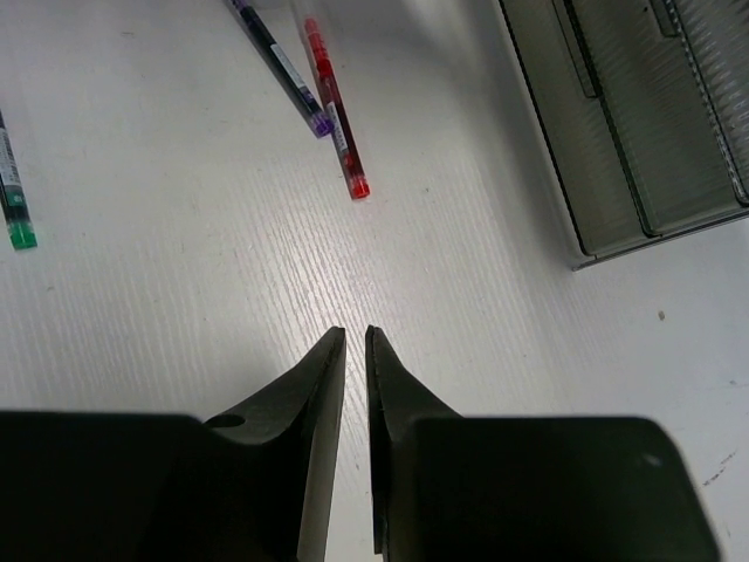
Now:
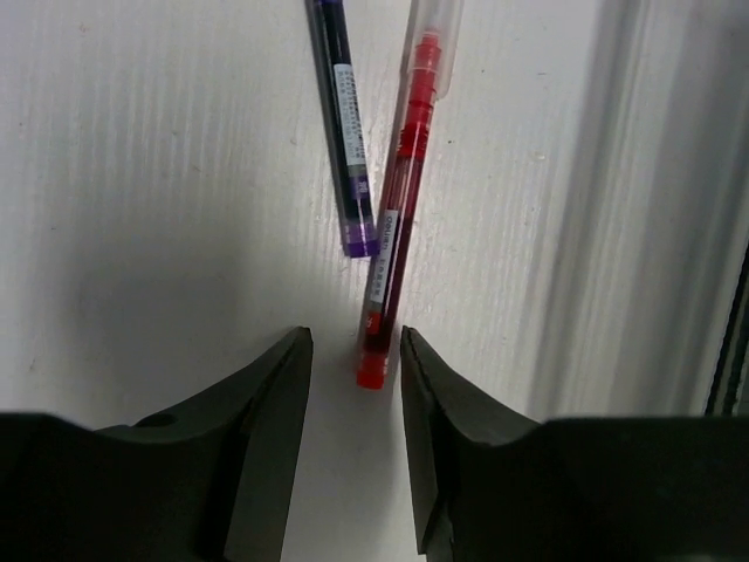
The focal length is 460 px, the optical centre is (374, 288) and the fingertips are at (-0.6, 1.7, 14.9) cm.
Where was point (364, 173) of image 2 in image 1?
[308, 90]
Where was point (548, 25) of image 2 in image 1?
out of view
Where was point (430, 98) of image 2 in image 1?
[322, 45]
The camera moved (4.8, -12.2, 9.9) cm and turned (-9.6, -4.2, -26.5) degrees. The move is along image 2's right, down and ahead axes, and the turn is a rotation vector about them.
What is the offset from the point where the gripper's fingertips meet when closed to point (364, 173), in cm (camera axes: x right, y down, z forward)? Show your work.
Same point in image 1: (308, 90)
Lens distortion: small
Without the rotation = (308, 90) rotated by (9.6, 4.2, 26.5) degrees = (459, -9)
Shift in y = -9 - 173 = -182 px
Pixels from centre = -9 - 288 = -297 px
Depth = (focal length × move down - pixels from centre × move ahead) / shift = (460 × (-12.2) - (-297) × 9.9) / (-182) = (-5612 - (-2940.3)) / (-182) = -2671.7 / (-182) = 14.7 cm
Right of the camera = (x - centre x) × depth / focal length = (364 - 374) × 14.7 / 460 = -0.3 cm
Down from the camera = (y - centre y) × depth / focal length = (173 - 288) × 14.7 / 460 = -3.7 cm
Offset = (right, down, depth) - fingertips = (-0.3, -3.7, 14.7) - (-0.6, 1.7, 14.9) = (0.3, -5.4, -0.2) cm
Between the fingers? no
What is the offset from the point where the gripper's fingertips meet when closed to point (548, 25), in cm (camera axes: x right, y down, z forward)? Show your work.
Same point in image 1: out of view, so can't triangulate
Depth ≈ 15.6 cm
Right of the camera = (x - centre x) × depth / focal length = (548 - 374) × 15.6 / 460 = 5.9 cm
Down from the camera = (y - centre y) × depth / focal length = (25 - 288) × 15.6 / 460 = -8.9 cm
Offset = (right, down, depth) - fingertips = (5.9, -8.9, 15.6) - (-0.6, 1.7, 14.9) = (6.5, -10.6, 0.7) cm
Between the fingers? no
